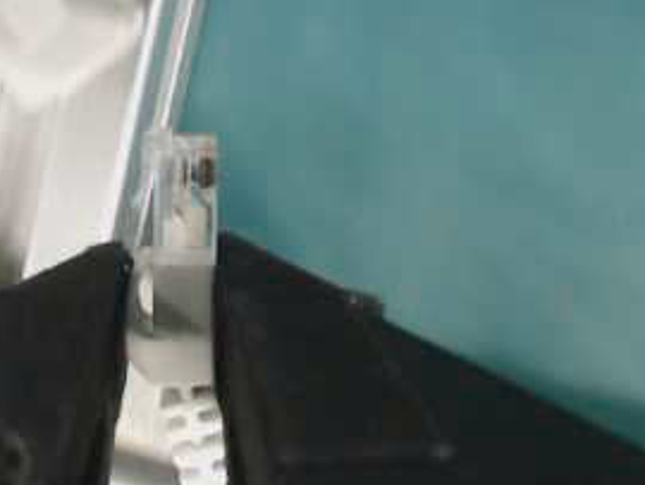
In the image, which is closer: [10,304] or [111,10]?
[10,304]

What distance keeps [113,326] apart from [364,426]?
1.51 inches

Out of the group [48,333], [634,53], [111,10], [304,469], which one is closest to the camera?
[304,469]

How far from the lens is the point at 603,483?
0.10 meters

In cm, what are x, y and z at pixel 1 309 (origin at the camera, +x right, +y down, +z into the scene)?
(-2.7, 0.6, 13.1)

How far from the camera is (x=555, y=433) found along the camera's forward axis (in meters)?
0.10

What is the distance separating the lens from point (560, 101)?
219 mm

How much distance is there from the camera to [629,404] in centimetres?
22.6

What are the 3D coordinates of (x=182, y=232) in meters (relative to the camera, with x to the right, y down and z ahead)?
(-0.012, -0.001, 0.138)

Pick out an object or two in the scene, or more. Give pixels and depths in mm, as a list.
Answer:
- pale plug [180, 189]: 140 mm

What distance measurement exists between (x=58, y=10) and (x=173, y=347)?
0.07 meters

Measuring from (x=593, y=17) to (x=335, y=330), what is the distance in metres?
0.10

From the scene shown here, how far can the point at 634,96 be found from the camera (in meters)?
0.22

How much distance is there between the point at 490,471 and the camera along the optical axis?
0.10 metres

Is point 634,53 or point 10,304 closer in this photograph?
point 10,304

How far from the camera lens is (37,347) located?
0.402 ft

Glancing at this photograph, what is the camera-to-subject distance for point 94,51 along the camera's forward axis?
0.633 feet

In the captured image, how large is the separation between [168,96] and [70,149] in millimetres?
21
